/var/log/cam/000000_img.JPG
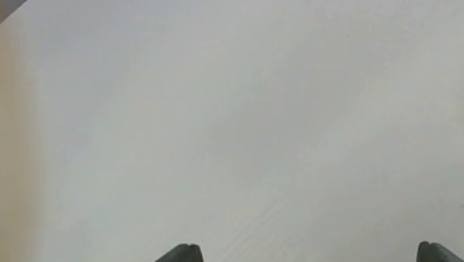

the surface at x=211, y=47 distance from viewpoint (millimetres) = 444
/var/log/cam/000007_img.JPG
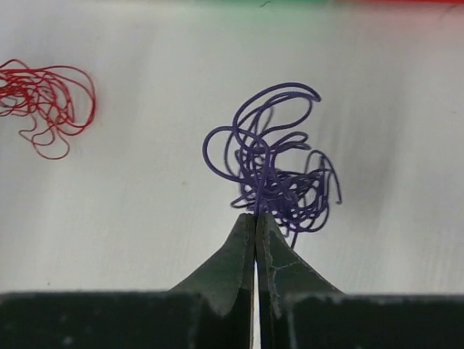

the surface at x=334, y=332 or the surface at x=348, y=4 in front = surface at x=334, y=332
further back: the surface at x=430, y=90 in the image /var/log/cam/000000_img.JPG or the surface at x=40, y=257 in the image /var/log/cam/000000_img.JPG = surface at x=40, y=257 in the image /var/log/cam/000000_img.JPG
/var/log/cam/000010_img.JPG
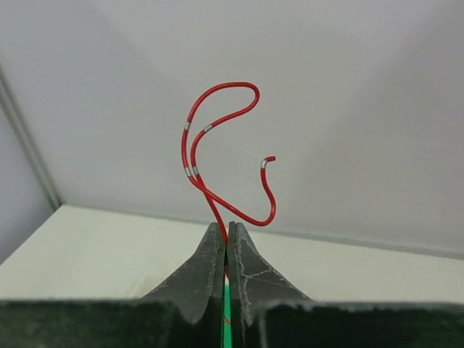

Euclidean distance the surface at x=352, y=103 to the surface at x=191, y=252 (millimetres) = 465
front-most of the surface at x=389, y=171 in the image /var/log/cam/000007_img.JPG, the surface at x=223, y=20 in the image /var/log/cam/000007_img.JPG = surface at x=389, y=171 in the image /var/log/cam/000007_img.JPG
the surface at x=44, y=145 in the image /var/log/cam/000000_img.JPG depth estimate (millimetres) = 468
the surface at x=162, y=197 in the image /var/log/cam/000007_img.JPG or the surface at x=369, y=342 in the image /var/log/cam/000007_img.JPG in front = surface at x=369, y=342 in the image /var/log/cam/000007_img.JPG
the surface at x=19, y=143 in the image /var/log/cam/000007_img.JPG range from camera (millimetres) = 410
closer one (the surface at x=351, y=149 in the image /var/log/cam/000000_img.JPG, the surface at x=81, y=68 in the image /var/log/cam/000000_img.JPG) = surface at x=351, y=149 in the image /var/log/cam/000000_img.JPG
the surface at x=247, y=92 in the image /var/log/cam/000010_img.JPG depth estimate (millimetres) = 743
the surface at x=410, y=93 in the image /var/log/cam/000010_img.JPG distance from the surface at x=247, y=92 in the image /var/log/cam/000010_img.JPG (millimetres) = 286
